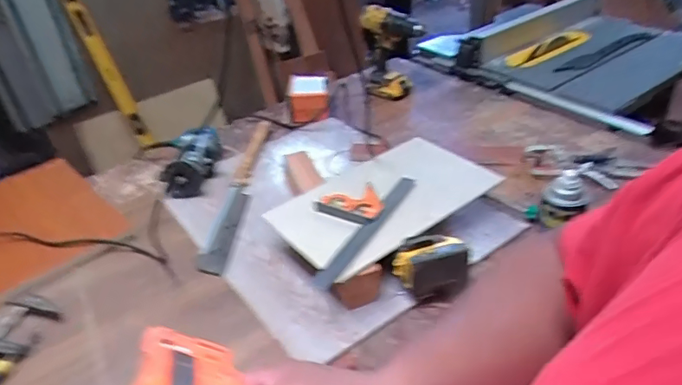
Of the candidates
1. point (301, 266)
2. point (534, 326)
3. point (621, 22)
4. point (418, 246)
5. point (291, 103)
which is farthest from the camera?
point (621, 22)

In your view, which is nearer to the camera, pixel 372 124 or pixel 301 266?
pixel 301 266

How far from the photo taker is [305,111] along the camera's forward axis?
1.356 meters

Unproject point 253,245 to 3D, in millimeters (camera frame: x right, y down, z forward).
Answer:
(-162, 98, 968)

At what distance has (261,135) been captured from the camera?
1311 mm

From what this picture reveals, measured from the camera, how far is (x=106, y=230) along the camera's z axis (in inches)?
39.66

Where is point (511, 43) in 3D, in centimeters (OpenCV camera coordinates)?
(48.6, -42.4, 150.1)

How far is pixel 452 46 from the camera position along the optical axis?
5.142ft

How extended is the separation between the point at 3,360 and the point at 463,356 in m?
0.718

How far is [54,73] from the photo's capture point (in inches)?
75.92

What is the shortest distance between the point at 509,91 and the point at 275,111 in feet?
2.007

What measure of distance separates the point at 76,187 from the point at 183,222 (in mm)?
284

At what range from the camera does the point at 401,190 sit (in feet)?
2.990

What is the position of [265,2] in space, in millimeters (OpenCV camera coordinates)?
(-326, -817, 2260)

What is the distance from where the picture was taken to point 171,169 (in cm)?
106.8

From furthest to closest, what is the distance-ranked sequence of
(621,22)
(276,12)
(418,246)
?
(276,12), (621,22), (418,246)

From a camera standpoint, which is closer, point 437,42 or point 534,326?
point 534,326

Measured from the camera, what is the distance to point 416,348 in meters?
0.367

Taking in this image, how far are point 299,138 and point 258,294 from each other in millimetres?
517

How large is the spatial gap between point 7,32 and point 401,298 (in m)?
1.684

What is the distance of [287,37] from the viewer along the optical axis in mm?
2519

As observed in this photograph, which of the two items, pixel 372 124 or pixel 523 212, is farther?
pixel 372 124

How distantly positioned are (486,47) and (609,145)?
0.480 metres
